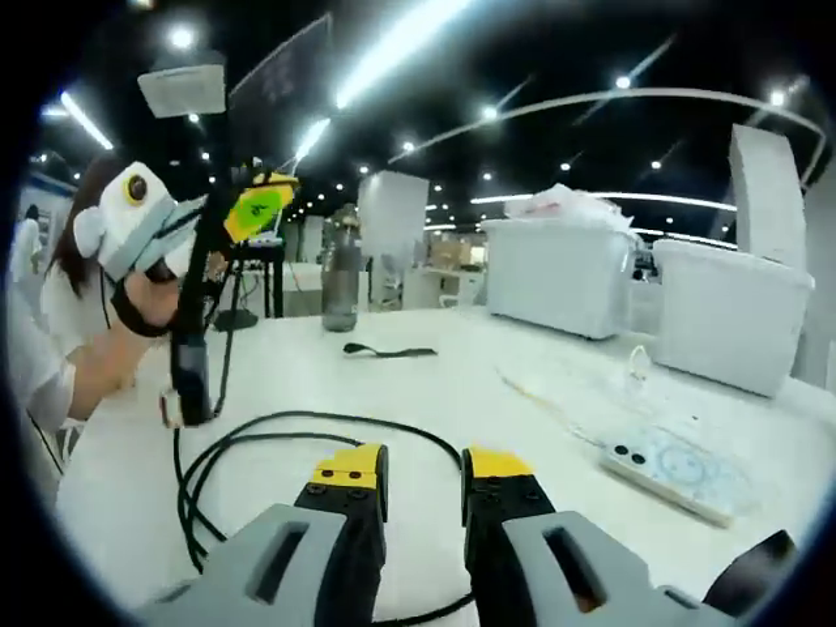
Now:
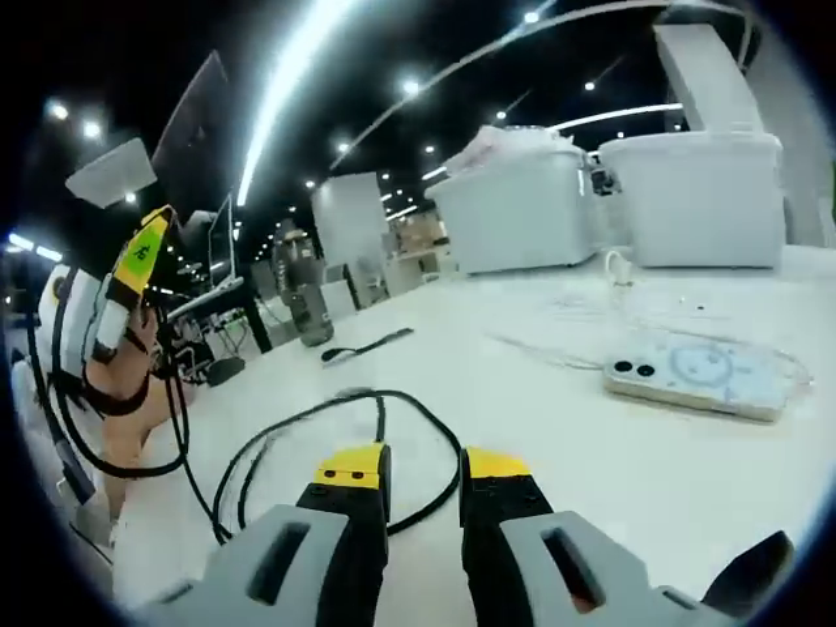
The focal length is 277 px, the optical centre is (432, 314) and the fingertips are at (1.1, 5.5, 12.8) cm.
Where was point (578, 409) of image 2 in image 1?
[576, 474]
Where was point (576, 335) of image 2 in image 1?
[586, 409]
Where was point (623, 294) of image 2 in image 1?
[636, 386]
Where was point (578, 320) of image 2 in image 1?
[589, 395]
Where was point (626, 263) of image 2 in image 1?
[647, 359]
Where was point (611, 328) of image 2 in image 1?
[618, 413]
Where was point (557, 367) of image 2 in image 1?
[563, 432]
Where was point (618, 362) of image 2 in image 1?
[618, 445]
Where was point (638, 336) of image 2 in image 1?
[638, 427]
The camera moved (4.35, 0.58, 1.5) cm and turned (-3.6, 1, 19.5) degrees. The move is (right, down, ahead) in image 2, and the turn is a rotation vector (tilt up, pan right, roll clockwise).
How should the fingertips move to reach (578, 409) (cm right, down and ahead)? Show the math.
Same point in image 1: (576, 474)
Lens distortion: too large to triangulate
Estimated depth ≈ 15.7 cm
Right of the camera ≈ 9.6 cm
Down from the camera ≈ 6.3 cm
From the fingertips = (right, down, depth) - fingertips = (9.6, 6.3, 15.7) - (1.1, 5.5, 12.8) = (8.5, 0.8, 2.9) cm
Between the fingers? no
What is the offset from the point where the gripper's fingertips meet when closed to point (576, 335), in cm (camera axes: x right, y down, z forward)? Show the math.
Same point in image 1: (586, 409)
Lens distortion: too large to triangulate
Estimated depth ≈ 25.8 cm
Right of the camera ≈ 14.9 cm
Down from the camera ≈ 2.2 cm
From the fingertips = (right, down, depth) - fingertips = (14.9, 2.2, 25.8) - (1.1, 5.5, 12.8) = (13.8, -3.3, 13.0) cm
Between the fingers? no
